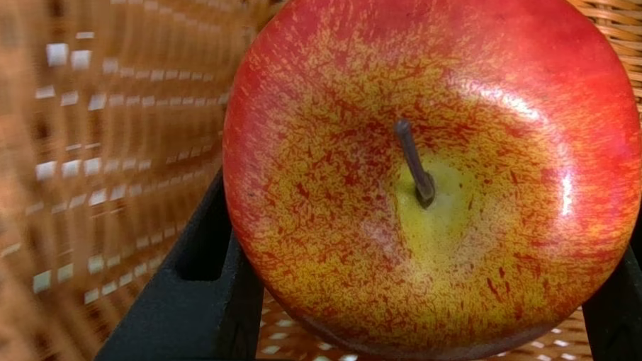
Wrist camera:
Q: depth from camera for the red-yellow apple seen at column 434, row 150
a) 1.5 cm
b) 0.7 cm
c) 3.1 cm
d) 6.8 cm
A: d
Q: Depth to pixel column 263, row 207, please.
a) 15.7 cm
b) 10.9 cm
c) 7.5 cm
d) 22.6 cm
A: c
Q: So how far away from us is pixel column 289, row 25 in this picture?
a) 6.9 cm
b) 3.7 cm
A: a
